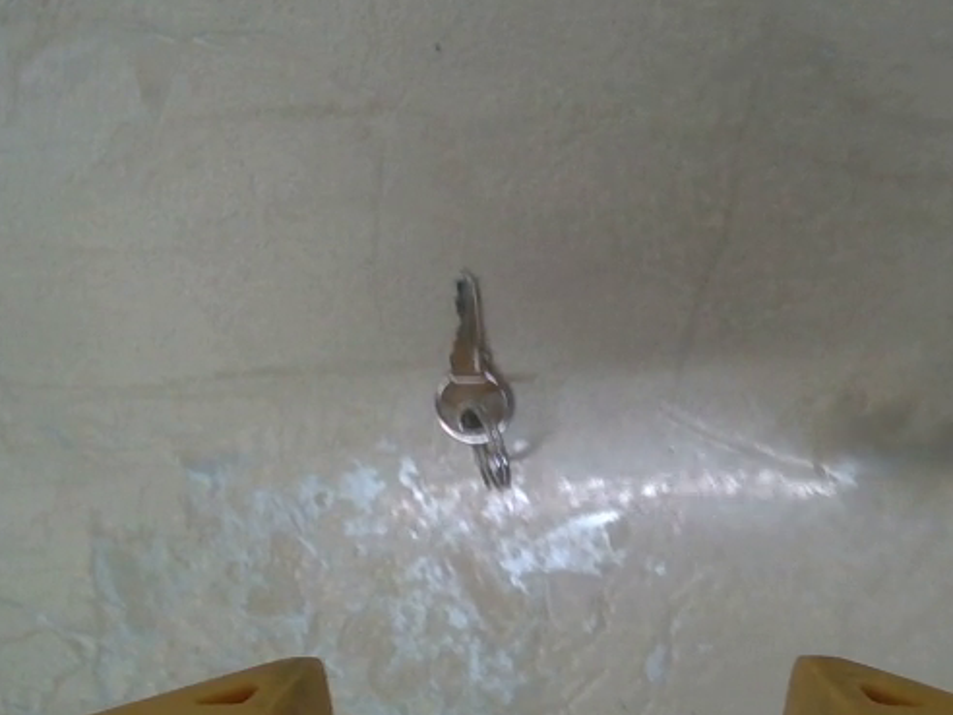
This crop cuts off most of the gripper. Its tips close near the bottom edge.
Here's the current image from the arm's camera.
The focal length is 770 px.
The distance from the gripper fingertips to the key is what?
6.5 centimetres
